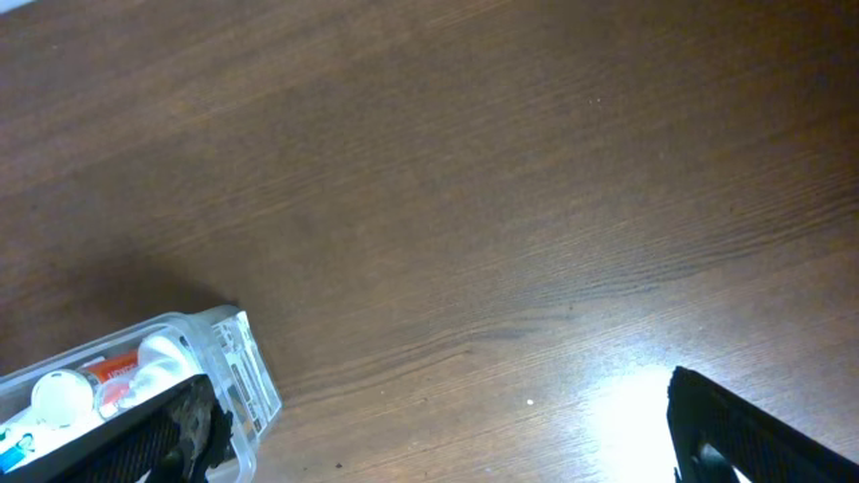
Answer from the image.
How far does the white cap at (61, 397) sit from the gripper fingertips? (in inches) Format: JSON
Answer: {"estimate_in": 10.5}
